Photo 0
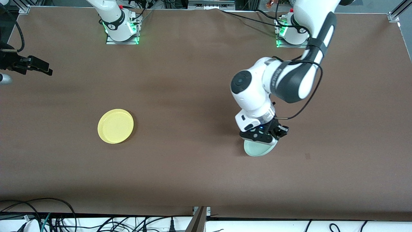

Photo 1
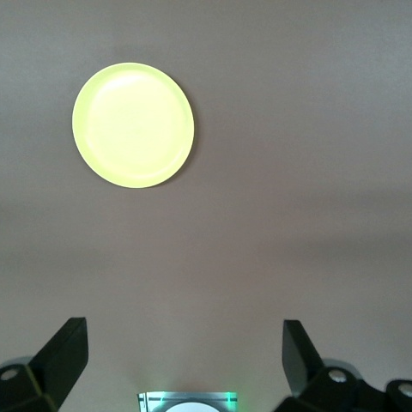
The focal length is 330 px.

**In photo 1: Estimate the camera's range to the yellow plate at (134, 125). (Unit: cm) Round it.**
52

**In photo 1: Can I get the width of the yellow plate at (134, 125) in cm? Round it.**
19

